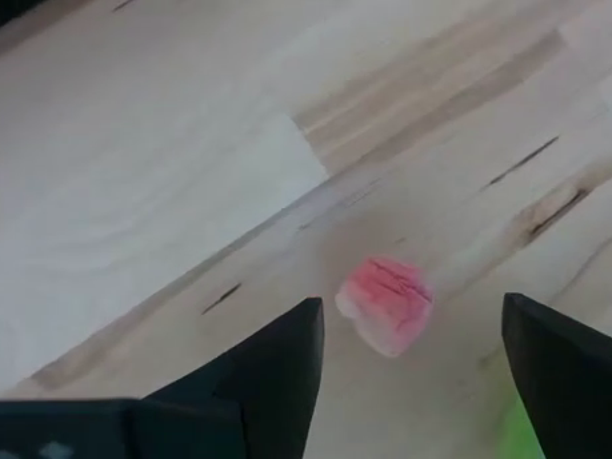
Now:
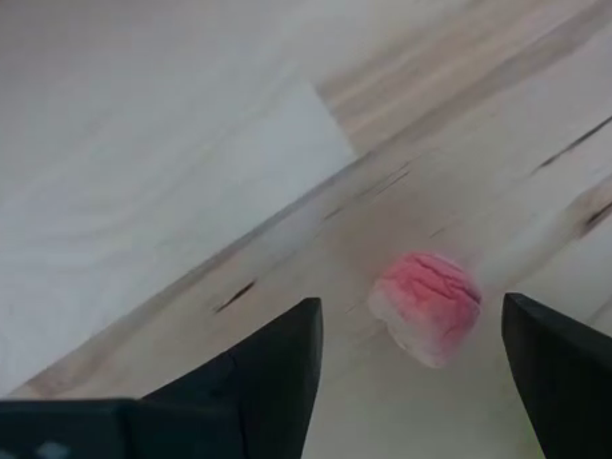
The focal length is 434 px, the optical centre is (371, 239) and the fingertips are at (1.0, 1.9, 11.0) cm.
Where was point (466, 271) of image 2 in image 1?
[419, 272]
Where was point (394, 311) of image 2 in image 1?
[355, 307]
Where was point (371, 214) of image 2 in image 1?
[341, 225]
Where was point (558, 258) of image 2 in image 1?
[506, 263]
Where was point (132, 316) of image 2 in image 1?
[130, 316]
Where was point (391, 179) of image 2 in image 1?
[359, 195]
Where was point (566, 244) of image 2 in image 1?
[513, 251]
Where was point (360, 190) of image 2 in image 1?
[332, 204]
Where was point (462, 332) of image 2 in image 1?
[413, 325]
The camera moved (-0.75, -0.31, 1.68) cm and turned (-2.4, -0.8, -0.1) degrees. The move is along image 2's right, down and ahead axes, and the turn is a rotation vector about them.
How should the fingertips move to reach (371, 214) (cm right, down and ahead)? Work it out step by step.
Match in image 1: (341, 225)
Lens distortion: small
Without the rotation = (341, 225) rotated by (2.4, 0.8, 0.1) degrees = (347, 207)
Shift in x = 347 - 371 = -24 px
Pixels from centre = 347 - 371 = -24 px
Depth = (focal length × move right - pixels from centre × move ahead) / shift = (434 × (-0.75) - (-24) × 1.68) / (-24) = (-325.5 - (-40.32)) / (-24) = -285.18 / (-24) = 11.9 cm
Right of the camera = (x - centre x) × depth / focal length = (371 - 371) × 11.9 / 434 = 0.0 cm
Down from the camera = (y - centre y) × depth / focal length = (214 - 239) × 11.9 / 434 = -0.7 cm
From the fingertips = (right, down, depth) - fingertips = (0.0, -0.7, 11.9) - (1.0, 1.9, 11.0) = (-1.0, -2.6, 0.9) cm
Between the fingers? no
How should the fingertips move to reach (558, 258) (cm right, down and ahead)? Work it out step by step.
Match in image 1: (506, 263)
Lens distortion: small
Without the rotation = (506, 263) rotated by (2.4, 0.8, 0.1) degrees = (512, 245)
Shift in x = 512 - 558 = -46 px
Pixels from centre = 512 - 371 = 141 px
Depth = (focal length × move right - pixels from centre × move ahead) / shift = (434 × (-0.75) - 141 × 1.68) / (-46) = (-325.5 - 236.88) / (-46) = -562.38 / (-46) = 12.2 cm
Right of the camera = (x - centre x) × depth / focal length = (558 - 371) × 12.2 / 434 = 5.3 cm
Down from the camera = (y - centre y) × depth / focal length = (258 - 239) × 12.2 / 434 = 0.5 cm
From the fingertips = (right, down, depth) - fingertips = (5.3, 0.5, 12.2) - (1.0, 1.9, 11.0) = (4.3, -1.4, 1.2) cm
Between the fingers? no
